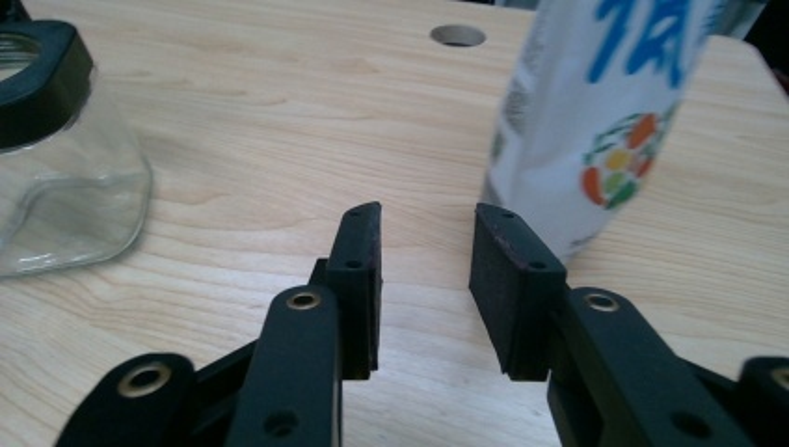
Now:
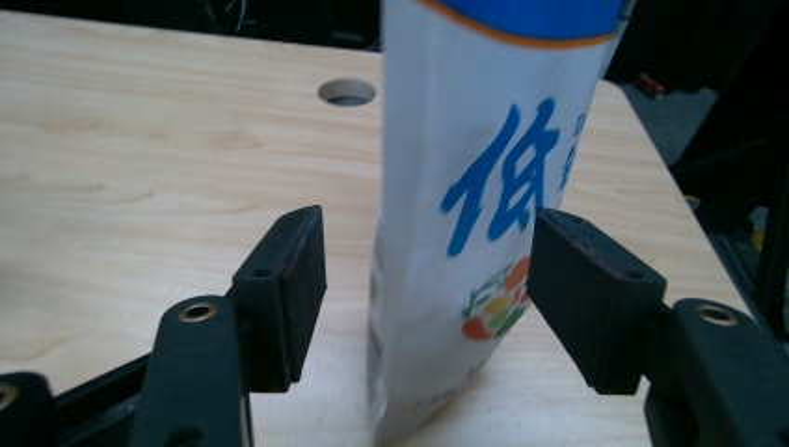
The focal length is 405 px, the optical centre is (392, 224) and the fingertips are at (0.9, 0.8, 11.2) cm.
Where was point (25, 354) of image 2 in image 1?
[193, 201]
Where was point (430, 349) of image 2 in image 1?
[549, 191]
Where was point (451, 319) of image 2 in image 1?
[574, 163]
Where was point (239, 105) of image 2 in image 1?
[358, 40]
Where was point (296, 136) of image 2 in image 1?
[410, 67]
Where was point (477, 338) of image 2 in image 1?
[591, 197]
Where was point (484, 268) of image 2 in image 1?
[617, 105]
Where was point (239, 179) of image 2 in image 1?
[358, 96]
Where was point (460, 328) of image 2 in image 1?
[579, 176]
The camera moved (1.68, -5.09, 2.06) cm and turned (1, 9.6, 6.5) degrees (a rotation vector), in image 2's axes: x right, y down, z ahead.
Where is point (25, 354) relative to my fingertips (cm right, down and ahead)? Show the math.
Match in image 1: (193, 201)
Lens distortion: small
Without the rotation = (193, 201) rotated by (-1, -9.6, -6.5) degrees = (99, 235)
Disparity in y = 235 - 354 = -119 px
Pixels from centre = 235 - 224 = 11 px
Depth = (focal length * move down - pixels from centre * move ahead) / disparity = (405 * (-5.09) - 11 * 2.06) / (-119) = (-2061.45 - 22.66) / (-119) = -2084.11 / (-119) = 17.5 cm
Right of the camera ~ -16.0 cm
Down from the camera ~ 5.7 cm
From the fingertips = (right, down, depth) - fingertips = (-16.0, 5.7, 17.5) - (0.9, 0.8, 11.2) = (-16.9, 4.9, 6.3) cm
Would the fingertips close on that exact spot? no
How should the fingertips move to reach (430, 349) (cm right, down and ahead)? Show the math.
Match in image 1: (549, 191)
Lens distortion: small
Without the rotation = (549, 191) rotated by (-1, -9.6, -6.5) degrees = (471, 187)
Disparity in y = 187 - 349 = -162 px
Pixels from centre = 187 - 224 = -37 px
Depth = (focal length * move down - pixels from centre * move ahead) / disparity = (405 * (-5.09) - (-37) * 2.06) / (-162) = (-2061.45 - (-76.22)) / (-162) = -1985.23 / (-162) = 12.3 cm
Right of the camera = (x - centre x) * depth / focal length = (430 - 392) * 12.3 / 405 = 1.2 cm
Down from the camera = (y - centre y) * depth / focal length = (349 - 224) * 12.3 / 405 = 3.8 cm
From the fingertips = (right, down, depth) - fingertips = (1.2, 3.8, 12.3) - (0.9, 0.8, 11.2) = (0.3, 3.0, 1.1) cm
Would the fingertips close on that exact spot? no
